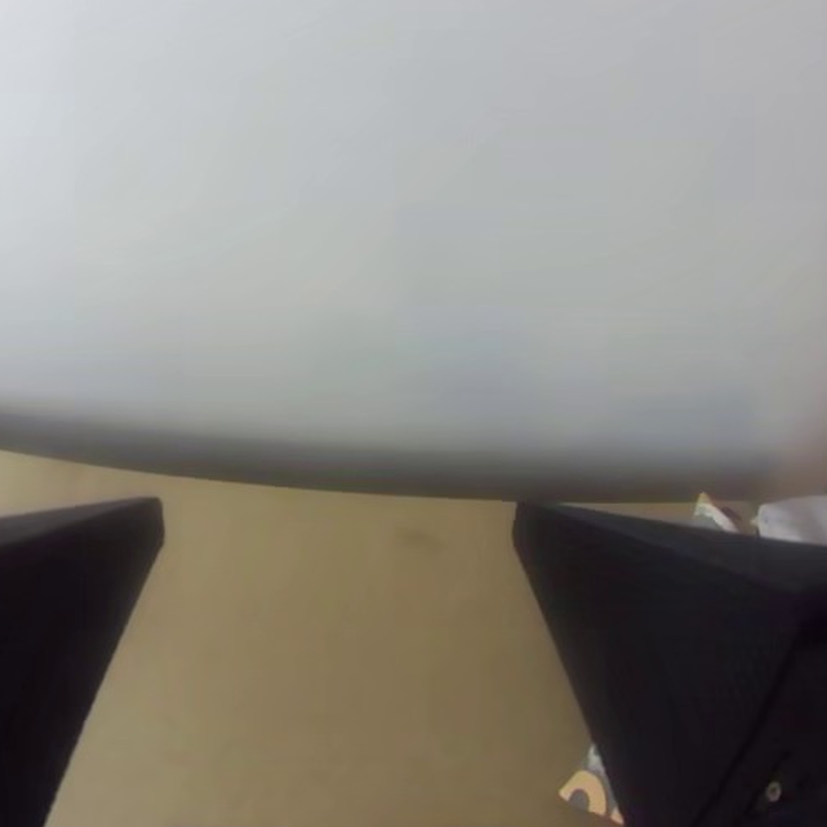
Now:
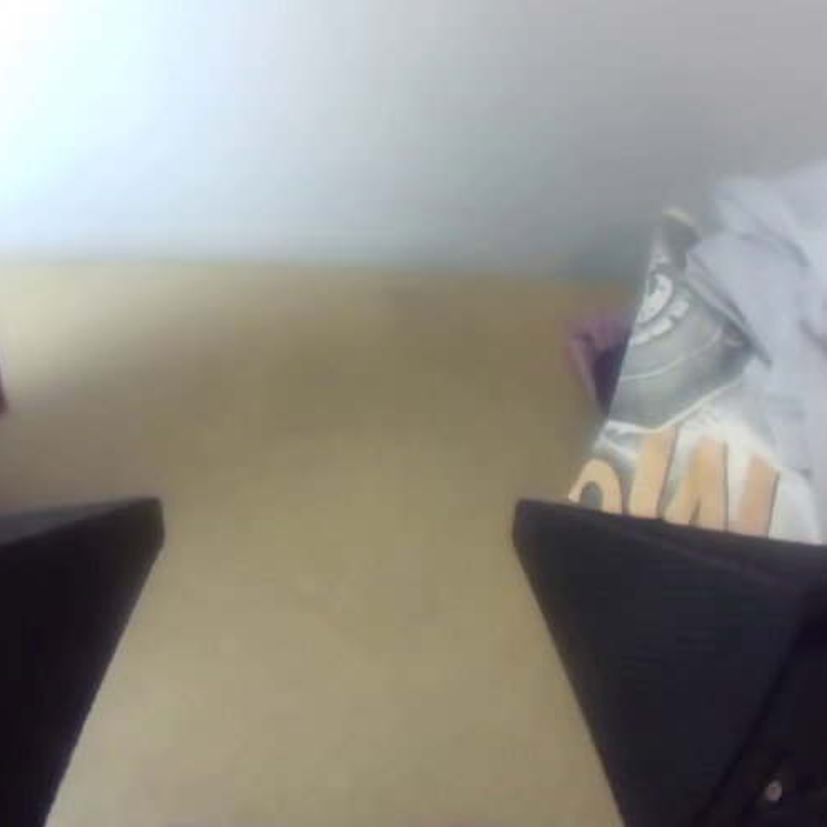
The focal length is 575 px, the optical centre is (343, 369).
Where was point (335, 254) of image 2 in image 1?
[338, 436]
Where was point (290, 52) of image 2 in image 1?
[288, 234]
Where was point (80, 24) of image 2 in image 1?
[43, 181]
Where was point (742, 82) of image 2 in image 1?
[792, 255]
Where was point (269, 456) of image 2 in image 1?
[282, 750]
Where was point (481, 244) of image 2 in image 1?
[493, 429]
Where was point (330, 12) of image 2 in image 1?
[335, 189]
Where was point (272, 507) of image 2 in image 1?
[288, 805]
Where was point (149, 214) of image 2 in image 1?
[136, 385]
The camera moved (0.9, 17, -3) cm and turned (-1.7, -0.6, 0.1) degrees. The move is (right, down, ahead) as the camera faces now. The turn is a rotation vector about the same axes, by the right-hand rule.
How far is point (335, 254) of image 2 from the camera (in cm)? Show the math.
In image 1: (338, 436)
Lens distortion: small
Corrected for the turn = (338, 436) rotated by (1.7, 0.6, -0.1) degrees = (344, 419)
Disparity in y = 419 − 254 = 165 px
Pixels from centre = 419 − 369 = 50 px
Depth = (focal length × move down − pixels from centre × move ahead) ÷ disparity = (575 × 17 − 50 × (-3)) ÷ 165 = (9775 − (-150)) ÷ 165 = 9925 ÷ 165 = 60.2 cm
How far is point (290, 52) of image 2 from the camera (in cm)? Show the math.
In image 1: (288, 234)
Lens distortion: too large to triangulate
Depth by eye ≈ 46.3 cm
